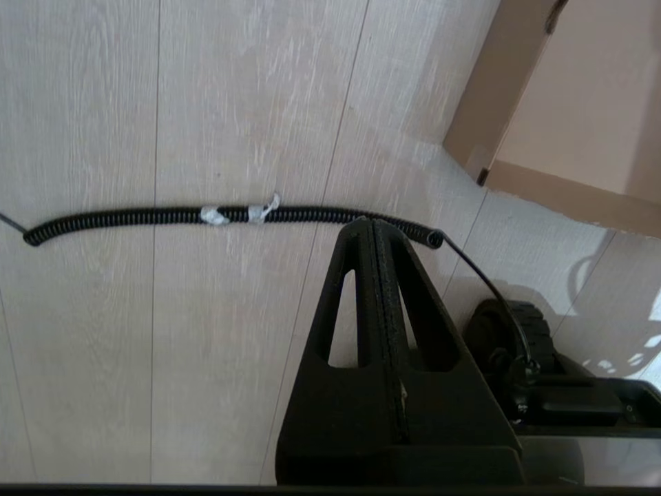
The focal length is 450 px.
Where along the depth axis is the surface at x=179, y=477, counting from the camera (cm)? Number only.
81.8
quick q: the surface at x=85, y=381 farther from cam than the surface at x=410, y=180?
yes
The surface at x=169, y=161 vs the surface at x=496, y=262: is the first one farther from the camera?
no
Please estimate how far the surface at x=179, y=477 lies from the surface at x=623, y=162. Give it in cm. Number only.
87.4
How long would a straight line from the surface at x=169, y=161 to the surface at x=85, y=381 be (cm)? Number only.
40.6
